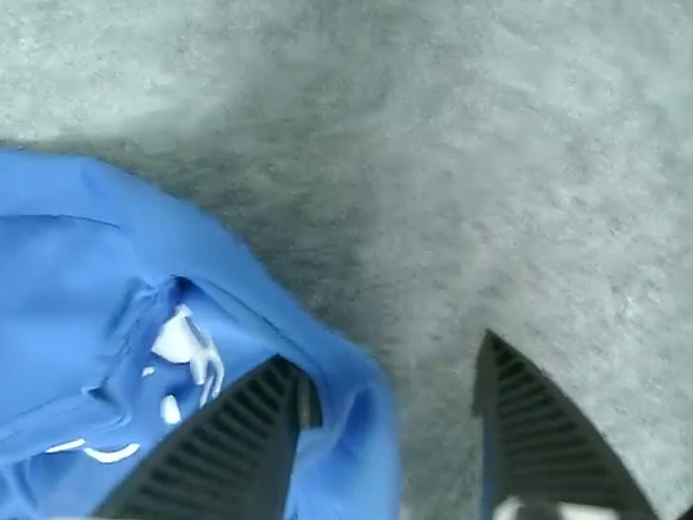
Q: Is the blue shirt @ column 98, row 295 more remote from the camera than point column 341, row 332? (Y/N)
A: N
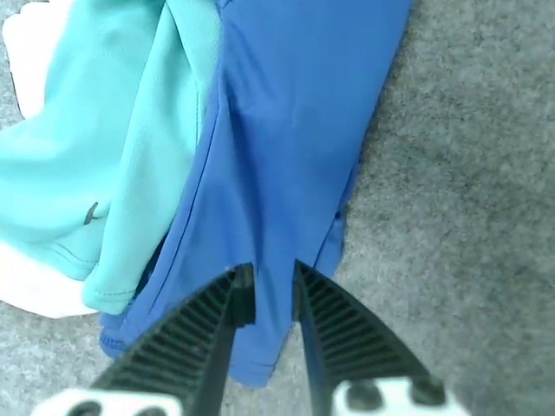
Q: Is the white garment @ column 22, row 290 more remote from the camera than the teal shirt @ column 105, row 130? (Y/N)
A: Y
